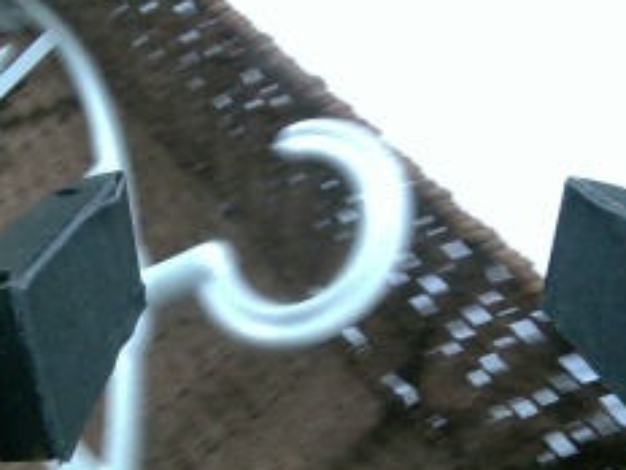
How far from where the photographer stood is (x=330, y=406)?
0.235m

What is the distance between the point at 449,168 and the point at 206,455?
189 millimetres

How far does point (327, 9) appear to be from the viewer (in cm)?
37.1

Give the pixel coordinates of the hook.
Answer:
(384, 230)

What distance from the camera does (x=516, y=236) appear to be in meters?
0.295

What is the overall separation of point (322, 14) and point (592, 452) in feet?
0.966

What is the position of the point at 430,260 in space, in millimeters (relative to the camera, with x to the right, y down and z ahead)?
(34, 8, 170)

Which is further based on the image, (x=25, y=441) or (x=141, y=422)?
(x=141, y=422)

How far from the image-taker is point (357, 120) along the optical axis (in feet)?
0.545

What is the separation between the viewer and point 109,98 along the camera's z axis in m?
0.309

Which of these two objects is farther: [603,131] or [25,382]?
[603,131]

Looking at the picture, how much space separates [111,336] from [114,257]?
0.52 inches

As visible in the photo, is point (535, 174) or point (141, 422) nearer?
point (141, 422)

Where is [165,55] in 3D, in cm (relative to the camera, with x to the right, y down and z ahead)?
(-5.9, -7.1, 23.8)

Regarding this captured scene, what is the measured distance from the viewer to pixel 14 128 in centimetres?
29.5

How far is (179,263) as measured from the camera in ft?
0.590

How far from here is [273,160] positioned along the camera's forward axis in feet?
0.708

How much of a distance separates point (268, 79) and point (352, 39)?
18.8 cm
